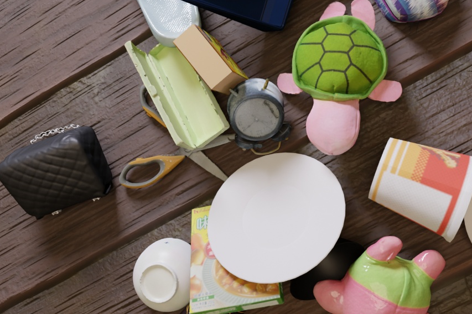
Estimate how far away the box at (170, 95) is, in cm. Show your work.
Endpoints: (130, 42), (188, 148)
Actual size ≈ 18.8 cm
Apparent size = √((188 - 130)² + (148 - 42)²) = 121 px
Focal length ≈ 510 px
Depth = focal length · actual size / apparent size = 510 · 18.8 / 121 = 79.2 cm
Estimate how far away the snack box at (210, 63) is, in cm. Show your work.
Endpoints: (185, 30), (233, 88)
Actual size ≈ 11.3 cm
Apparent size = √((233 - 185)² + (88 - 30)²) = 75 px
Depth = focal length · actual size / apparent size = 510 · 11.3 / 75 = 76.8 cm
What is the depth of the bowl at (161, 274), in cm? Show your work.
Endpoints: (163, 238), (162, 312)
Actual size ≈ 11.6 cm
Apparent size = √((163 - 162)² + (312 - 238)²) = 74 px
Depth = focal length · actual size / apparent size = 510 · 11.6 / 74 = 79.9 cm
